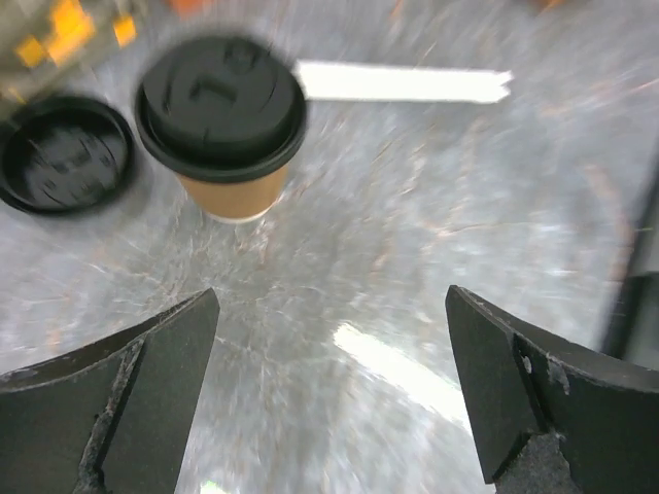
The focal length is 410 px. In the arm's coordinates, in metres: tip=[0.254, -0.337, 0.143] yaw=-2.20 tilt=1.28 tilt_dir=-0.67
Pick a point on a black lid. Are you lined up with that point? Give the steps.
Black lid: pixel (220, 112)
Going straight down, the gripper lands at: (310, 350)
Offset right in the picture: about -0.051 m
Offset up in the picture: about 0.094 m
Picture right, in the arm's axes = (cos(yaw), sin(yaw)) = (cos(-2.20), sin(-2.20)) = (-0.589, -0.808)
Picture up, in the arm's axes = (-sin(yaw), cos(yaw)) = (0.808, -0.589)
Move = offset right * picture right + offset up * picture up = -0.051 * (-0.589, -0.808) + 0.094 * (0.808, -0.589) = (0.106, -0.014) m
Goal = tip + move = (0.254, -0.337) + (0.106, -0.014) = (0.360, -0.351) m
Length of the move = sqrt(0.106^2 + (-0.014)^2) = 0.107 m
Lined up (within 0.02 m)? 0.107 >= 0.02, so no
